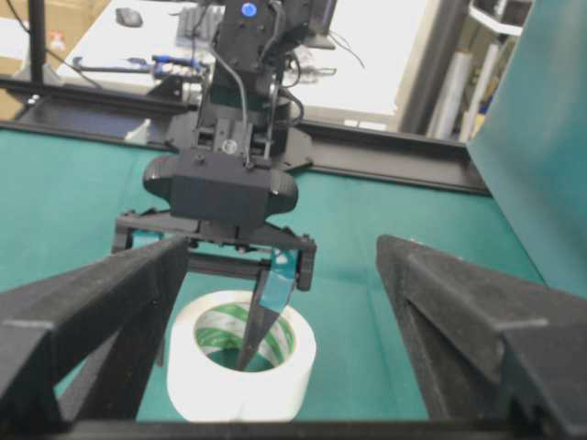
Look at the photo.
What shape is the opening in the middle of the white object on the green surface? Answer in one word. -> Round
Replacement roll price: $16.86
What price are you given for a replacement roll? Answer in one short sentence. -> The replacement roll costs $16.86.
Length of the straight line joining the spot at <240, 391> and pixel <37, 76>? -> approx 735 mm
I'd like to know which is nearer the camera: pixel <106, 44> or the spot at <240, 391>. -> It's the spot at <240, 391>.
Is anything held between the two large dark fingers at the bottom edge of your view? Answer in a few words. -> No, they are open and empty.
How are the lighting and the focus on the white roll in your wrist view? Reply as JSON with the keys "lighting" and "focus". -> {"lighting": "bright", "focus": "fairly clear"}
